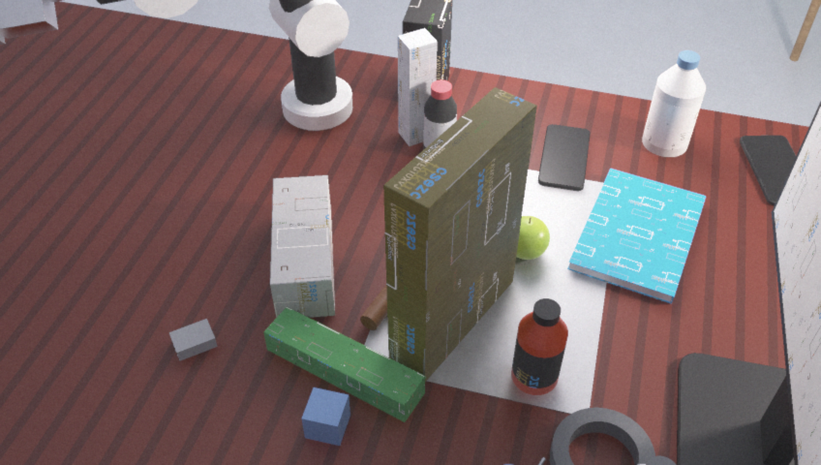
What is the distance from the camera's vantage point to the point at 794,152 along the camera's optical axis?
128.0 cm

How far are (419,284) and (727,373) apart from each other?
406mm

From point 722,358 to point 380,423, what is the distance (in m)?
0.422

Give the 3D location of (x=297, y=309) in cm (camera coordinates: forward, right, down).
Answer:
(105.1, -14.2, 9.7)

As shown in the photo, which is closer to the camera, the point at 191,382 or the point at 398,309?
the point at 398,309

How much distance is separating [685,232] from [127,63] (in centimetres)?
97.0

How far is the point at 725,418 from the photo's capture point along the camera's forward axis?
0.953 m

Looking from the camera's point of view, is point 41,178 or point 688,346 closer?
point 688,346

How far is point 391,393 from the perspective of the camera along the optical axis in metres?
0.943

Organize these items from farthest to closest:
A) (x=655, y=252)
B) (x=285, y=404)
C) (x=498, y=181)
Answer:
(x=655, y=252)
(x=285, y=404)
(x=498, y=181)

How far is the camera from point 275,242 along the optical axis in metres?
1.059

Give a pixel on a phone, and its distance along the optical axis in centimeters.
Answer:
(769,162), 126.2 centimeters

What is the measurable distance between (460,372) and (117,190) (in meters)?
0.588

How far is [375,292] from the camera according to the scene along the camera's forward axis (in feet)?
3.592

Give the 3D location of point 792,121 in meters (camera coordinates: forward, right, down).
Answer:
(2.469, 1.132, -0.329)

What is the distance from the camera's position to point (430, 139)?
4.106ft

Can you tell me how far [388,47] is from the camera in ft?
8.963

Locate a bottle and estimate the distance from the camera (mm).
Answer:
[675,108], 1216 mm

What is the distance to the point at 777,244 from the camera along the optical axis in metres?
0.964
